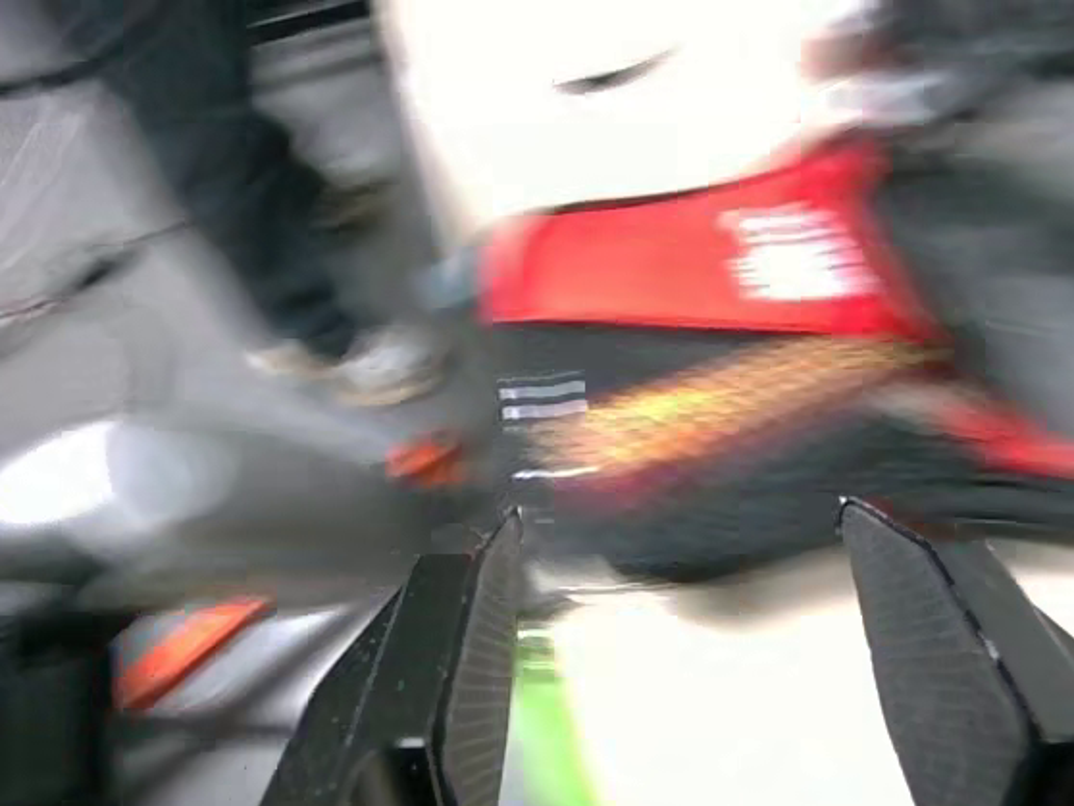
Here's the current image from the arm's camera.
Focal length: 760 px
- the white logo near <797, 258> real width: 1.4 in.
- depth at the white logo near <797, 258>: 8.2 in.
